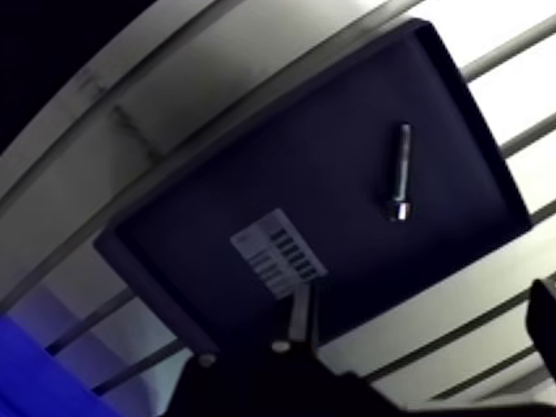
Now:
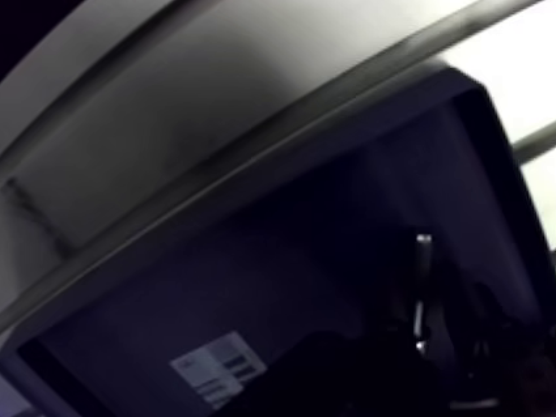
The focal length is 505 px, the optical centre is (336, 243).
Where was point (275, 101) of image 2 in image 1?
[305, 44]
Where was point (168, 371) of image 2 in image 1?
[227, 248]
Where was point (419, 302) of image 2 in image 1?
[406, 173]
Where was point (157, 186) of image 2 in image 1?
[226, 104]
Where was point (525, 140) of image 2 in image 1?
[472, 66]
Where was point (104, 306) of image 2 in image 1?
[183, 196]
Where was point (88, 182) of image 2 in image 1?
[176, 104]
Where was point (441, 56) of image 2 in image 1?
[410, 12]
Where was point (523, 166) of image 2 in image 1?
[473, 82]
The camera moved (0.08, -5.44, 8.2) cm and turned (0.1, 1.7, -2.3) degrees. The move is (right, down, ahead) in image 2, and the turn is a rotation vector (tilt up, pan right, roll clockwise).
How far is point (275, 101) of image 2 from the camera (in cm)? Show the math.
In image 1: (305, 44)
Lens distortion: too large to triangulate
Depth: about 15.5 cm
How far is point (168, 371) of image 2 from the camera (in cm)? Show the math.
In image 1: (227, 248)
Lens distortion: too large to triangulate
Depth: about 20.1 cm
